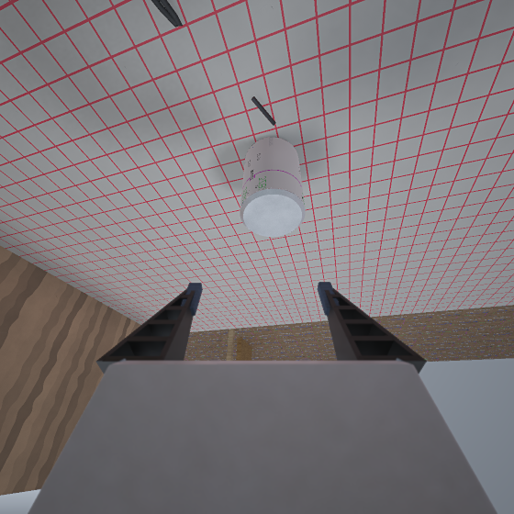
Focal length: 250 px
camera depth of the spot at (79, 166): 0.358 meters
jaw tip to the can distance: 0.126 meters
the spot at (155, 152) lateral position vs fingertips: Left 0.142 meters
